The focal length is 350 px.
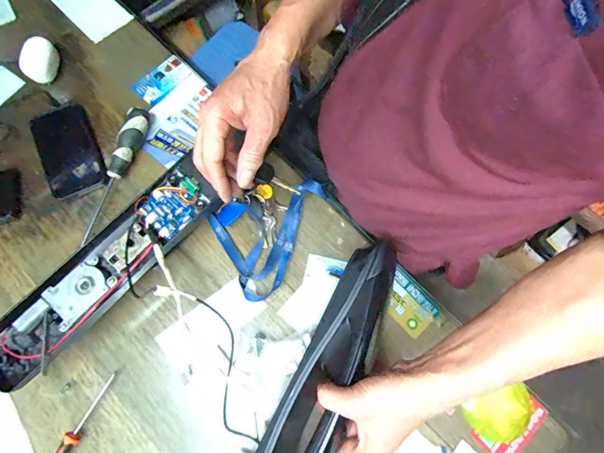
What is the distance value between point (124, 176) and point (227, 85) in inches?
10.86

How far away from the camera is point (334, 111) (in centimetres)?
37.4

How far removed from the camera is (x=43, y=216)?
0.50 metres

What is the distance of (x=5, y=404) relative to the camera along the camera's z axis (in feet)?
1.47

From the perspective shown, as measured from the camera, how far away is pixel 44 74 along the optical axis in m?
0.54

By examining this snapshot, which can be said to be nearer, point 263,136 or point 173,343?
point 263,136

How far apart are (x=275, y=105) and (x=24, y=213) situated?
16.75 inches

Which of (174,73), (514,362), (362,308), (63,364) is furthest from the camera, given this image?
(174,73)

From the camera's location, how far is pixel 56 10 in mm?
674

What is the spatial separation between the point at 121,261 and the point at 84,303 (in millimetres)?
62

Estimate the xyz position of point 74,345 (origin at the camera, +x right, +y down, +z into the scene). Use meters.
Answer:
(-0.290, 0.152, 0.449)

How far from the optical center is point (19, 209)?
50.5 centimetres

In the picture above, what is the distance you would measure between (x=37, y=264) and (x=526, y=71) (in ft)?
1.97

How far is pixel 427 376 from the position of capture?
11.99 inches

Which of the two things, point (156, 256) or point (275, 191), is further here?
point (275, 191)

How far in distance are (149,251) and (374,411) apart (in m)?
0.30

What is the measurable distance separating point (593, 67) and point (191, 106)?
0.53 metres

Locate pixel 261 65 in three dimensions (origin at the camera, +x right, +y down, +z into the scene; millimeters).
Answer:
(-37, -147, 322)

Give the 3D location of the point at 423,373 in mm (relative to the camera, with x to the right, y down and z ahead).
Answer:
(107, 129, 309)

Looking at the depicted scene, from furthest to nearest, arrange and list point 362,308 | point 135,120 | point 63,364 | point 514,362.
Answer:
point 135,120, point 63,364, point 362,308, point 514,362

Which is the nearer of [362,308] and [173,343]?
[362,308]

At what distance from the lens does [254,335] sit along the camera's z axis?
1.482 ft

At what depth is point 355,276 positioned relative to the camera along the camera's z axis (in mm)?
390
